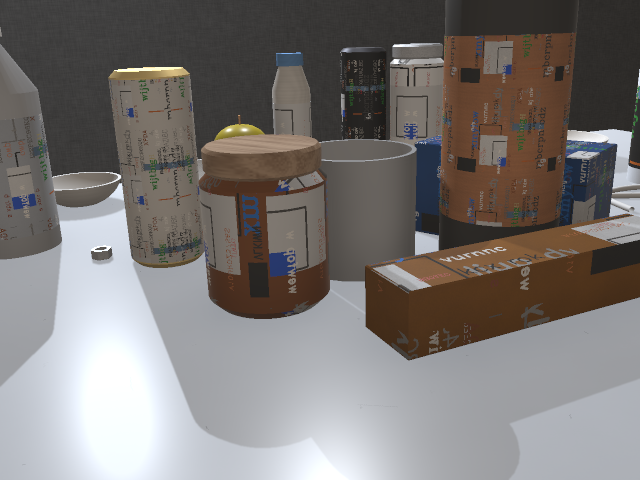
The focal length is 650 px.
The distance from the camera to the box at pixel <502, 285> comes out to 33.0 cm.
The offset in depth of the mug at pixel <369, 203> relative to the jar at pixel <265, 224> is 5.8 cm.
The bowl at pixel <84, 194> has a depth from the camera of 60.1 cm.
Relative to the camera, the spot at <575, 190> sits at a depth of 42.8 cm.
